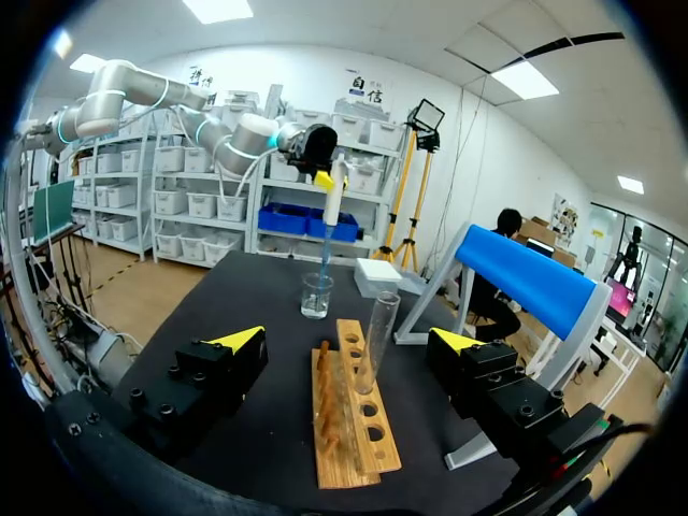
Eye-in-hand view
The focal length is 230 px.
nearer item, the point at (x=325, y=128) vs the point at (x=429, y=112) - The point at (x=325, y=128).
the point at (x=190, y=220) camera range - 1.7m.
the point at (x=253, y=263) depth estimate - 0.7m.
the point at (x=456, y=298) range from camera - 2.3m.
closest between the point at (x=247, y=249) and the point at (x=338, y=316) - The point at (x=338, y=316).
